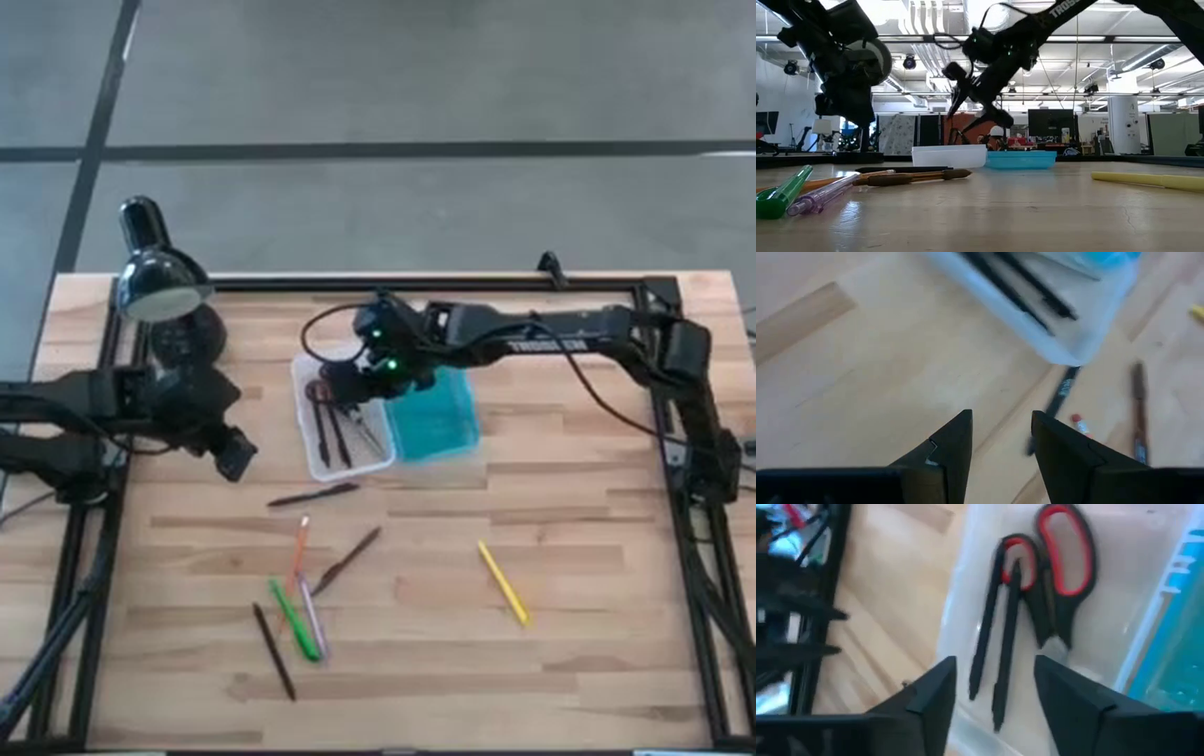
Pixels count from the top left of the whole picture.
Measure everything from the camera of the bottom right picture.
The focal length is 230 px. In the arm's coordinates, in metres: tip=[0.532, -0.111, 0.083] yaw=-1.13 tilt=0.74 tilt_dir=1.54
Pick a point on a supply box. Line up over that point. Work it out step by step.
Supply box: at (1148, 609)
Going straight down, the gripper lands at: (1053, 652)
Error right in the image ≈ 0.054 m
Error up in the image ≈ 0.030 m
Image right, in the arm's axes = (cos(yaw), sin(yaw)) = (cos(-1.13), sin(-1.13)) = (0.427, -0.904)
Image up, in the arm's axes = (-sin(yaw), cos(yaw)) = (0.904, 0.427)
Move = error right · image right + error up · image up = 0.054 · (0.427, -0.904) + 0.030 · (0.904, 0.427) = (0.050, -0.036) m
New position = tip + move = (0.532, -0.111) + (0.050, -0.036) = (0.582, -0.147) m
Length of the move = √(0.050² + (-0.036)²) = 0.062 m
Lined up to begin with (within 0.02 m)? 0.062 ≥ 0.02, so no
